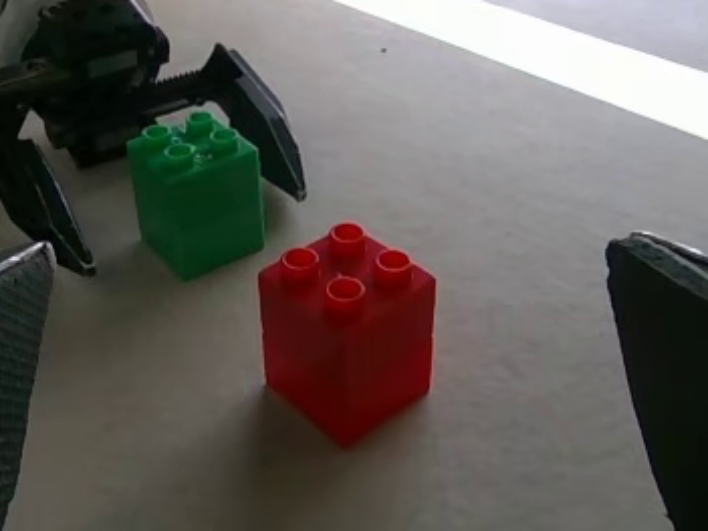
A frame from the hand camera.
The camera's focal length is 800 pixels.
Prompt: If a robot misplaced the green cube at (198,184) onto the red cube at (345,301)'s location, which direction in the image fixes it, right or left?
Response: Left.

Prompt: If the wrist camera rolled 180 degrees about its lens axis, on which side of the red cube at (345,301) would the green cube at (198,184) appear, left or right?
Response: Right.

